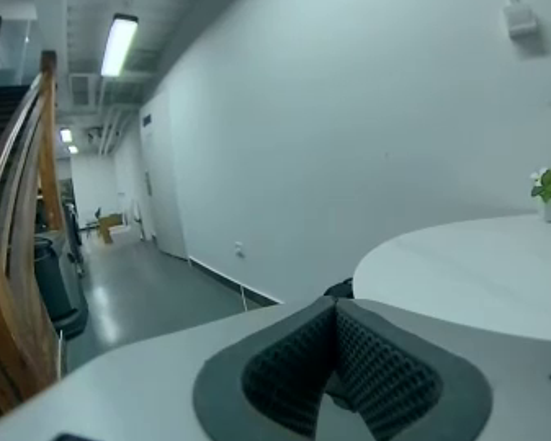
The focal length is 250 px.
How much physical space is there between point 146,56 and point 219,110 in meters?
1.931

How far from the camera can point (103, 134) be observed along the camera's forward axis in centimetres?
425.2

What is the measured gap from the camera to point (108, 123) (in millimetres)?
4013

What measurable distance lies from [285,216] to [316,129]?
21.04 inches

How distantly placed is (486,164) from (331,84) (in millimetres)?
701

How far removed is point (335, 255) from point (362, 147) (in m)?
0.545

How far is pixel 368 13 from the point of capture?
2.317ft

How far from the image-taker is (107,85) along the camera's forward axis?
9.497ft

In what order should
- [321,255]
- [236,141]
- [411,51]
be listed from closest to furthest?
[411,51] < [321,255] < [236,141]

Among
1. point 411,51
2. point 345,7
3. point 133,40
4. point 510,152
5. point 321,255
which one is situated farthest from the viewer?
point 133,40

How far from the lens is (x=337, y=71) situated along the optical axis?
895mm

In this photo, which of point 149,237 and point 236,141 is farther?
point 149,237

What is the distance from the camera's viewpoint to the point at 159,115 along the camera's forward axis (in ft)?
8.800

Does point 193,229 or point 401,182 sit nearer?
point 401,182

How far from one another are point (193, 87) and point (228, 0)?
0.782 m

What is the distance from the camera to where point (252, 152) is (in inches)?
58.76

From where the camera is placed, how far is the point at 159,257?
3.445 metres

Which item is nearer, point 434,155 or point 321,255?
point 434,155

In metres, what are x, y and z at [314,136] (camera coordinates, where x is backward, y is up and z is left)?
(-1.089, 0.388, -0.174)

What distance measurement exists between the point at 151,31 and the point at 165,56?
0.314 metres

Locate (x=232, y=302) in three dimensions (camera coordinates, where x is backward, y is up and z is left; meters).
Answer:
(-1.997, -0.653, 0.343)

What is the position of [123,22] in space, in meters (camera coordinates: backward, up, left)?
(-1.470, 1.441, 1.270)

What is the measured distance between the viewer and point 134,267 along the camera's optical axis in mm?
3153
